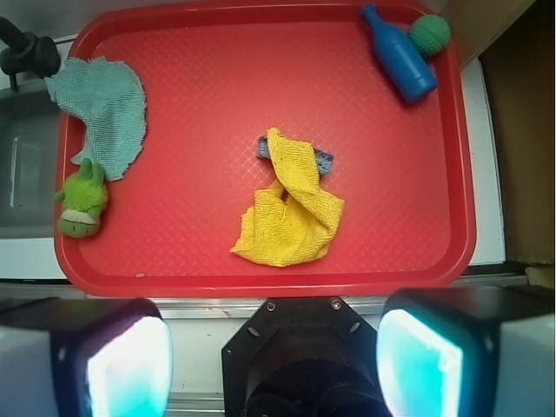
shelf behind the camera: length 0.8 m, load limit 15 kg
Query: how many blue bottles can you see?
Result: there is one blue bottle.
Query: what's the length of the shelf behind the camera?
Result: the shelf is 0.8 m long.
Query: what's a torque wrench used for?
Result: it's used to tighten bolts or nuts to a specific torque.
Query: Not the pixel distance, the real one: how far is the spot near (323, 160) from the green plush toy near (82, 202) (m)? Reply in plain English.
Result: From the spot near (323, 160) to the green plush toy near (82, 202) it is 0.234 meters.
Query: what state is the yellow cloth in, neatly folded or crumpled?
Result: crumpled and twisted
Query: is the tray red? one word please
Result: yes
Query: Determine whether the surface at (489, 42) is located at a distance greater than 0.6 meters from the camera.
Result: no
